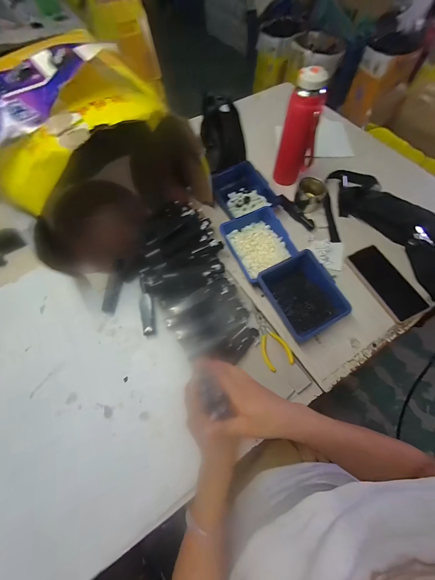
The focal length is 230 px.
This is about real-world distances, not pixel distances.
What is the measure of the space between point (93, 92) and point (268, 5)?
2082 mm

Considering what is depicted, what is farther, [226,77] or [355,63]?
[226,77]

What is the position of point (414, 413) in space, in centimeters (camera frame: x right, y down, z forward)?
(83.1, 51.9, 98.0)

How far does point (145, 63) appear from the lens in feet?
4.34

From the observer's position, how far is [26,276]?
527mm

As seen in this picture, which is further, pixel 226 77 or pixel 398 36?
pixel 226 77

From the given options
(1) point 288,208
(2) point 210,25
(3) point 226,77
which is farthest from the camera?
(3) point 226,77

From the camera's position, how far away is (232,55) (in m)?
1.91

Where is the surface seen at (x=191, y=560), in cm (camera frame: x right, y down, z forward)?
(-3.3, 33.7, 29.0)

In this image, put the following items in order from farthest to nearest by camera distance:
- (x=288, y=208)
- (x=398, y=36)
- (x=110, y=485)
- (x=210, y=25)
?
(x=210, y=25), (x=398, y=36), (x=288, y=208), (x=110, y=485)

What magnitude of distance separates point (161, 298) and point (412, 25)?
1.95 meters

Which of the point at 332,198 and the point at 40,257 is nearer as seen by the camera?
the point at 40,257

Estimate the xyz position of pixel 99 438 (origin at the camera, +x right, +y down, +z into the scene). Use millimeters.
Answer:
(-195, 247, 386)

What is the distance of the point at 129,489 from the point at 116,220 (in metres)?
0.48

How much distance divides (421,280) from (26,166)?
2.275 feet

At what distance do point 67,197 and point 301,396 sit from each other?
1.845 ft

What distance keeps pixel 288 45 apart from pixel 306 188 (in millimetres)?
1481

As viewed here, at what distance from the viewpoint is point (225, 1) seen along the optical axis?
1628mm

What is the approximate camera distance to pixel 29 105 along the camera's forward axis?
31.5 centimetres

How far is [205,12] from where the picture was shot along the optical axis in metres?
1.74

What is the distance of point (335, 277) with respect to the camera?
1.604 ft

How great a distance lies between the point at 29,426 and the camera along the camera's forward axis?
40.0 cm

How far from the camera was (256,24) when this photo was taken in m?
1.65
